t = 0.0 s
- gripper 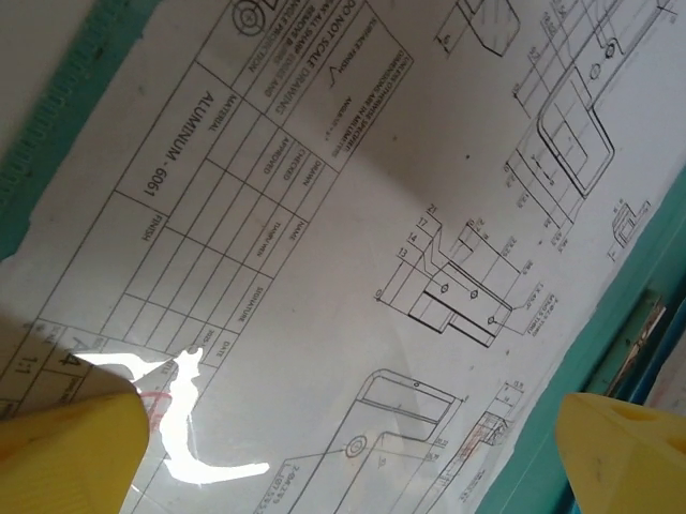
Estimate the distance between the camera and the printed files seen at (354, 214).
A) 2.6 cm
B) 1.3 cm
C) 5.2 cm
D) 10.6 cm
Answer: D
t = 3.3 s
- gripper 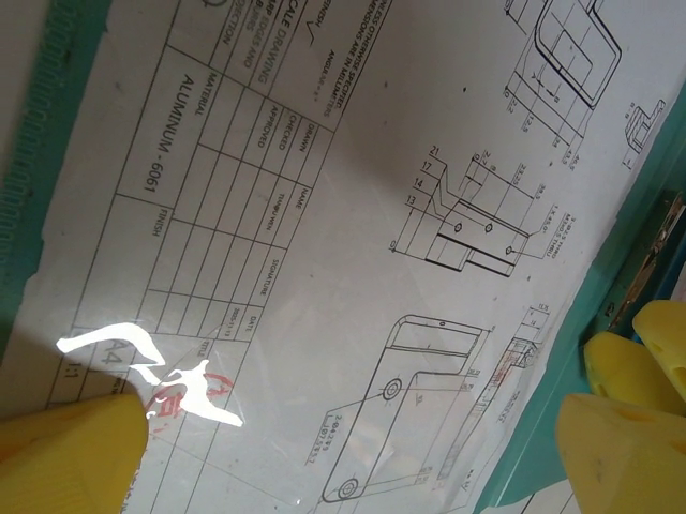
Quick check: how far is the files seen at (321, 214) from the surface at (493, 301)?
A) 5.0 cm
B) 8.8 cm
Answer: B
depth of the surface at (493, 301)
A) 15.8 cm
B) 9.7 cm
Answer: A
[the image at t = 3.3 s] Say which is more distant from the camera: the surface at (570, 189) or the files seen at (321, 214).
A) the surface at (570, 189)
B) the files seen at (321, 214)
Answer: A
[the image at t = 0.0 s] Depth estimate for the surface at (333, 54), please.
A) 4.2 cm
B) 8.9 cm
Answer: B
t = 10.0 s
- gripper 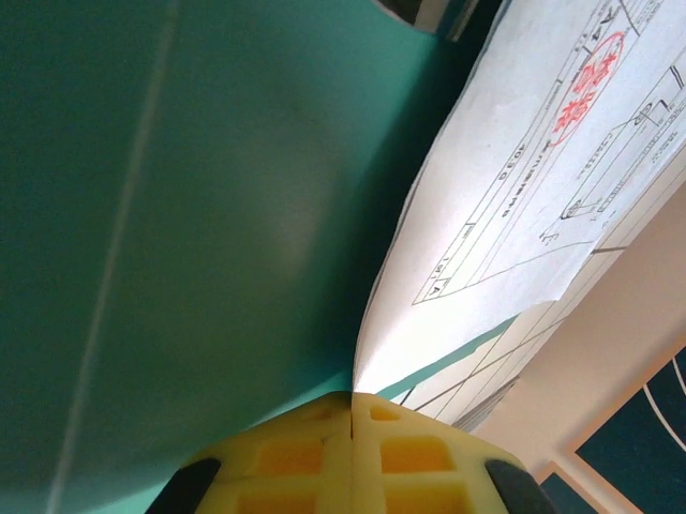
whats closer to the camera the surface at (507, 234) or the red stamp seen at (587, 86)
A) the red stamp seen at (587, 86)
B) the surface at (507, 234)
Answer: A
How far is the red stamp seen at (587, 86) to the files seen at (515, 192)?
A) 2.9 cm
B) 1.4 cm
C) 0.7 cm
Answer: A
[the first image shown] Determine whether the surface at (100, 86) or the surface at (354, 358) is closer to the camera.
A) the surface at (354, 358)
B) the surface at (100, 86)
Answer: B
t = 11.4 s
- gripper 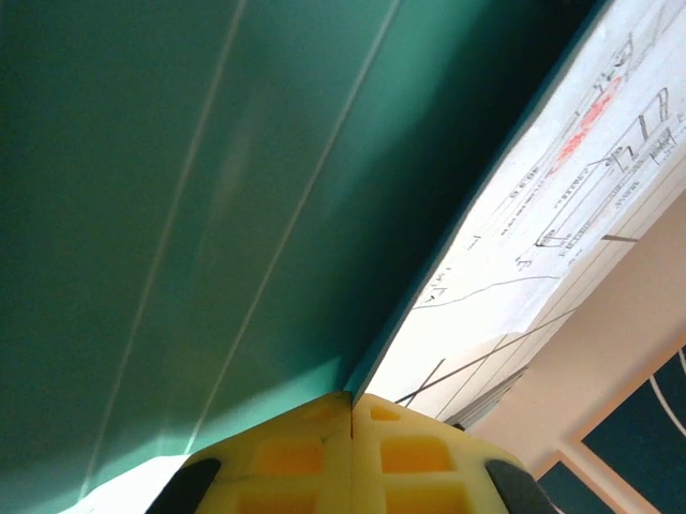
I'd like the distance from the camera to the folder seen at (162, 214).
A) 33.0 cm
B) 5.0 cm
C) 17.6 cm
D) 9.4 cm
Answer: B
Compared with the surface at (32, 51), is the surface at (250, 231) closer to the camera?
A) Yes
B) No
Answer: B
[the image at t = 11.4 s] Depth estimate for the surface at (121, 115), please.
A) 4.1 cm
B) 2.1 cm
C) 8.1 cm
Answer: A
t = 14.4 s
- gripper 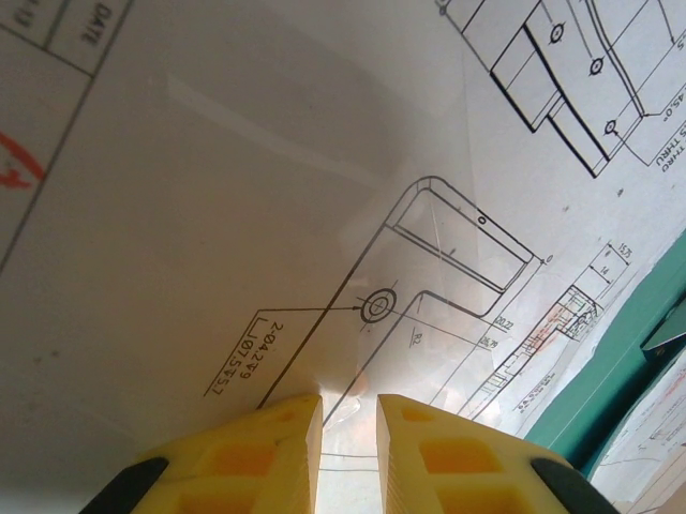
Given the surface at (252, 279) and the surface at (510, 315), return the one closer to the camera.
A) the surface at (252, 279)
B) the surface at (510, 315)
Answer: A
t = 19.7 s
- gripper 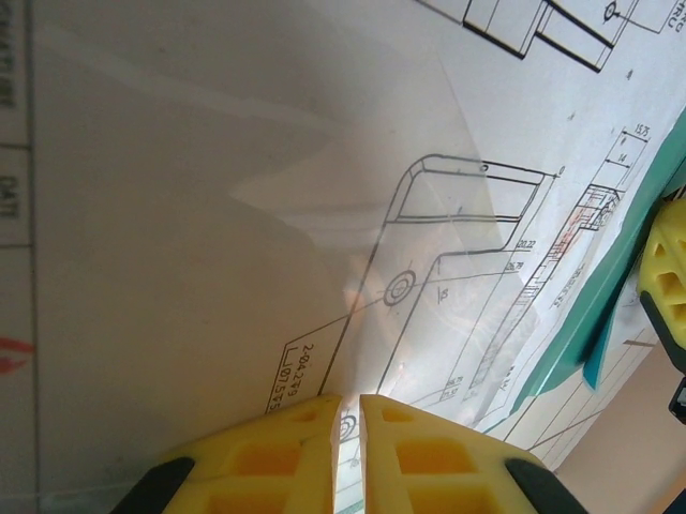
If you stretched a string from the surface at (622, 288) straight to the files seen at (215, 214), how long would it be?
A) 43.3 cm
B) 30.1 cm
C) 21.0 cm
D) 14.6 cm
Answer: C
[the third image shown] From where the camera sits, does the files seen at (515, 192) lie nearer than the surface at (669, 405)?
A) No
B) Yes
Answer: B
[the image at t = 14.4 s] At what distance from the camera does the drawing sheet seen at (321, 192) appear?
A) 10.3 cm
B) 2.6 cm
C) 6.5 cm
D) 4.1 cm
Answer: C
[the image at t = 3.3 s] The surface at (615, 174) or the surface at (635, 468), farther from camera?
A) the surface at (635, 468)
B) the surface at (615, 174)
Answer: B
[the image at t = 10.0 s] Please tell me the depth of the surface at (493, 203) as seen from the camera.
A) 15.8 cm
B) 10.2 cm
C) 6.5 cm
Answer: B
